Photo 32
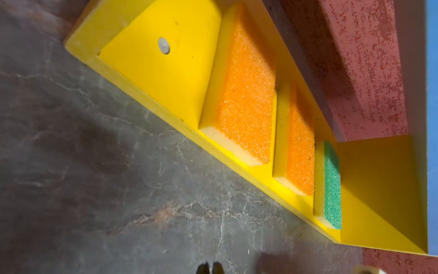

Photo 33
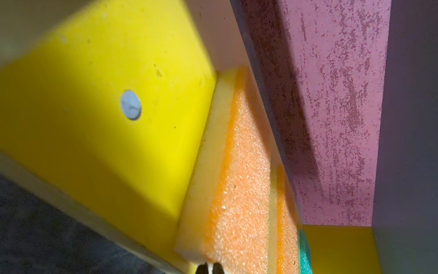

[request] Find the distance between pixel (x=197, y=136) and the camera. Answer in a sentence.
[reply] The distance from the camera to pixel (x=197, y=136) comes out to 0.120 metres.
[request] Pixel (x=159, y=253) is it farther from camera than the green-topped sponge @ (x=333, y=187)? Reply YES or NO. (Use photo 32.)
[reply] NO
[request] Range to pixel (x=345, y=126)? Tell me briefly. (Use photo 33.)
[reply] The distance between the lens and pixel (x=345, y=126) is 0.422 metres.
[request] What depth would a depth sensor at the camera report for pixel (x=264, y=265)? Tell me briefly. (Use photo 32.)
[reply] Pixel (x=264, y=265) is at a depth of 0.231 metres.
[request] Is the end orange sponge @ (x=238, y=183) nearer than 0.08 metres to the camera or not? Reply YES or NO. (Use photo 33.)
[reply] NO
